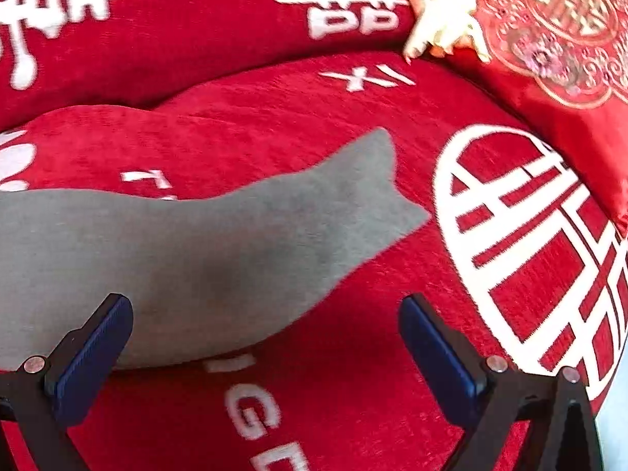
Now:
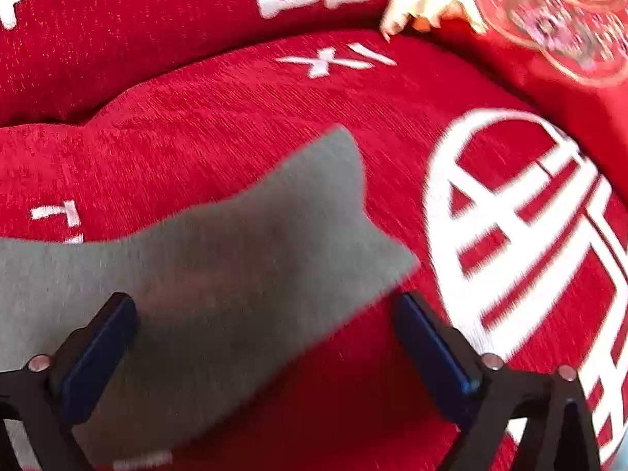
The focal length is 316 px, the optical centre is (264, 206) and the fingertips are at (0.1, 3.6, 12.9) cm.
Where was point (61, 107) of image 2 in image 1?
[134, 94]
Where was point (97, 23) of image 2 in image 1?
[180, 27]
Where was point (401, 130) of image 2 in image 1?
[418, 135]
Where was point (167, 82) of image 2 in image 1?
[233, 84]
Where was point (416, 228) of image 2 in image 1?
[427, 199]
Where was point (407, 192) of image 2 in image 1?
[421, 177]
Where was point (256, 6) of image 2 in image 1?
[307, 29]
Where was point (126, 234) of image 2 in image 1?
[215, 195]
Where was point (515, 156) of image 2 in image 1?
[503, 160]
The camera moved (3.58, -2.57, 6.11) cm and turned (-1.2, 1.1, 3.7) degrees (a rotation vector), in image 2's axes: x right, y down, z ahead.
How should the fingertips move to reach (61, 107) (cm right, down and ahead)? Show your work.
Same point in image 1: (134, 94)
Lens distortion: too large to triangulate
Depth ≈ 22.7 cm
Right of the camera ≈ -17.9 cm
Down from the camera ≈ -8.7 cm
From the fingertips = (right, down, depth) - fingertips = (-17.9, -8.7, 22.7) - (0.1, 3.6, 12.9) = (-18.0, -12.3, 9.8) cm
Between the fingers? no
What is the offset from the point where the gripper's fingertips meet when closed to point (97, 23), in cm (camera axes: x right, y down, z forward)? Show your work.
Same point in image 1: (180, 27)
Lens distortion: too large to triangulate
Depth ≈ 19.6 cm
Right of the camera ≈ -13.4 cm
Down from the camera ≈ -14.8 cm
From the fingertips = (right, down, depth) - fingertips = (-13.4, -14.8, 19.6) - (0.1, 3.6, 12.9) = (-13.5, -18.4, 6.7) cm
Between the fingers? no
